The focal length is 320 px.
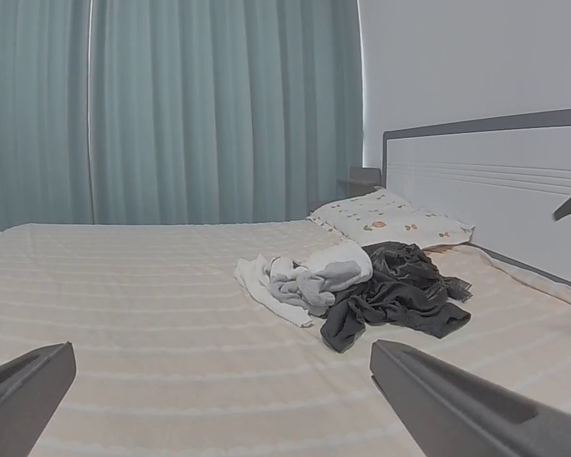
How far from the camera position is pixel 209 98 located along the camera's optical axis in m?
1.772

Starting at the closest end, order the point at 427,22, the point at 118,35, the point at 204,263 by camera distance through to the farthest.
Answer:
the point at 204,263, the point at 427,22, the point at 118,35

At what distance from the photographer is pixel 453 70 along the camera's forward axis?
1126 millimetres

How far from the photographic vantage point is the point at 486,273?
0.925 meters

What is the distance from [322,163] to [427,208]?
0.844 metres

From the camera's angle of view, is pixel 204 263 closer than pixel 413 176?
Yes

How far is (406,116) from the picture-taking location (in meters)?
1.501

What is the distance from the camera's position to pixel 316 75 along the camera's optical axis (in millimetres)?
1898

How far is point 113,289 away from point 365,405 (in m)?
0.651

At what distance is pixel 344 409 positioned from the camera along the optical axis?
43.2cm

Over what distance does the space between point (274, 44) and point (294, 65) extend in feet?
0.595

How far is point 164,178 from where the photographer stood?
1818mm

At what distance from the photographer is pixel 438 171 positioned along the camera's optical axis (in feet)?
4.196

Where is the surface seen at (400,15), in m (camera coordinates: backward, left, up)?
(-1.396, -0.617, 1.025)

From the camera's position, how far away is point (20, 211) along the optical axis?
5.422 ft

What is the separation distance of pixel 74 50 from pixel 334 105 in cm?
167.2

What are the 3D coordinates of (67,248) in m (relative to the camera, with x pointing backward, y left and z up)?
(-1.068, 0.828, -0.097)

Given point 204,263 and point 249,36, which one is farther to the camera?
point 249,36

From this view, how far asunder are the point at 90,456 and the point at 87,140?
1.846 metres

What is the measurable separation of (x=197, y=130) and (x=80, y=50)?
909mm

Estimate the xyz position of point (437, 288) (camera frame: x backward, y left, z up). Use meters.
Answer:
(-0.748, -0.357, -0.144)

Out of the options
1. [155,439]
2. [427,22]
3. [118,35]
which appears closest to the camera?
[155,439]

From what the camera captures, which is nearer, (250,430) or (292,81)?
(250,430)
